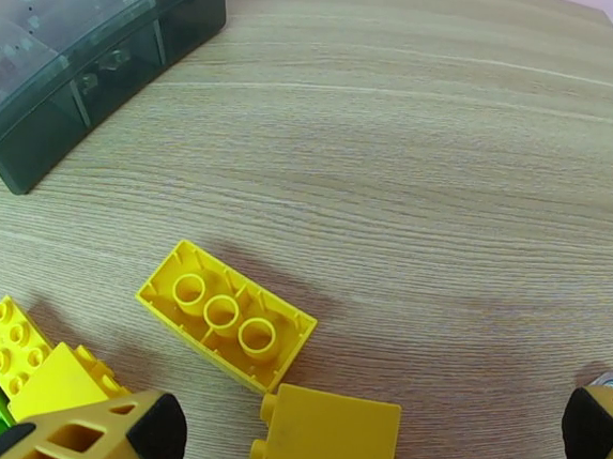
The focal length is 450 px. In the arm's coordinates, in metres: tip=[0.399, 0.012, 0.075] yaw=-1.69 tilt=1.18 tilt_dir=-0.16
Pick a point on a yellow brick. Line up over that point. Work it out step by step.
Yellow brick: at (332, 442)
Going straight down, the gripper lands at: (364, 446)
Error right in the image ≈ -0.009 m
Error up in the image ≈ 0.002 m
Image right, in the arm's axes = (cos(yaw), sin(yaw)) = (cos(-1.69), sin(-1.69)) = (-0.119, -0.993)
Image up, in the arm's axes = (-sin(yaw), cos(yaw)) = (0.993, -0.119)
Move = error right × image right + error up × image up = -0.009 × (-0.119, -0.993) + 0.002 × (0.993, -0.119) = (0.003, 0.009) m
New position = tip + move = (0.399, 0.012) + (0.003, 0.009) = (0.402, 0.021) m
Distance to move = √(0.003² + 0.009²) = 0.009 m
Lined up to begin with (within 0.02 m)? 0.009 < 0.02, so yes
